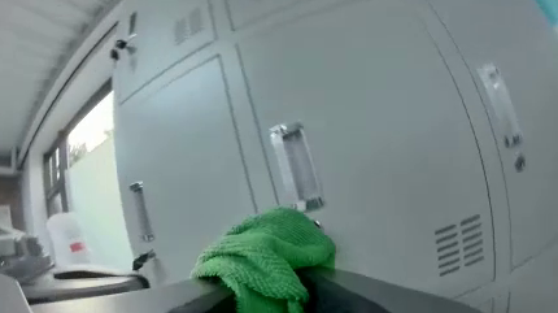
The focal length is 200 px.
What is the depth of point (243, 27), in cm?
26.2
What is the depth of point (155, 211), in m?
0.30
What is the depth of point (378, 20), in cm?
21.3
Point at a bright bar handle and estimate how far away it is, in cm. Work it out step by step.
Pixel: (295, 165)
Opposite edges: (283, 124), (308, 210)
Size in pixels = sqrt((308 - 283)**2 + (210 - 124)**2) = 90 px
True size ~ 11.1 cm
Distance from the camera = focal length * true size / size in pixels = 200 * 11.1 / 90 = 24.7 cm
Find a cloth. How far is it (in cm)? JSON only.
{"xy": [265, 277], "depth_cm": 7.9}
